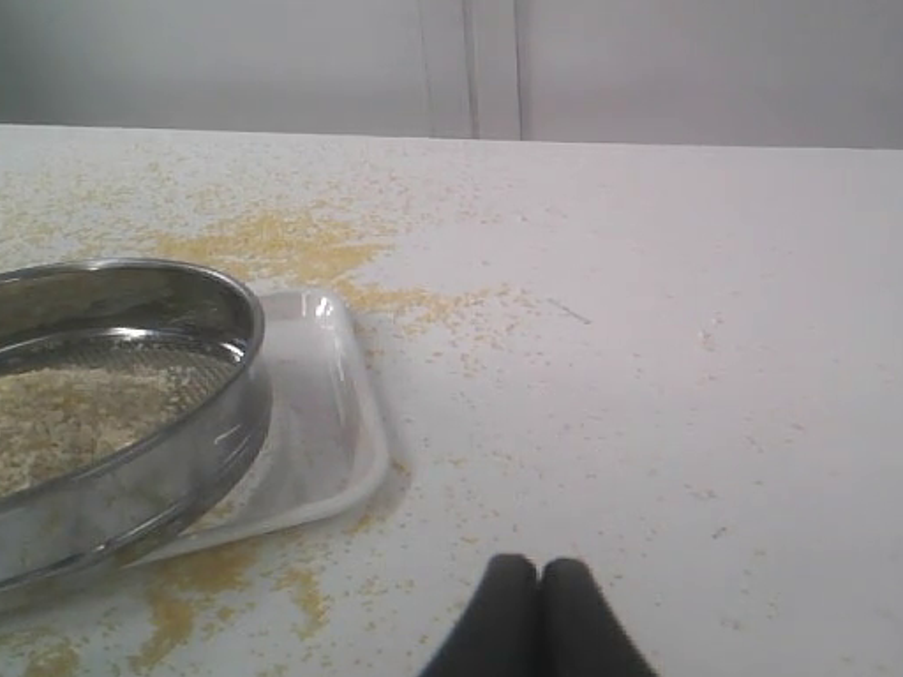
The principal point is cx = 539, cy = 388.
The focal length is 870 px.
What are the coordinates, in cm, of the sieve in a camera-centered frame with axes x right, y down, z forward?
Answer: [-18.9, -2.9, 45.0]
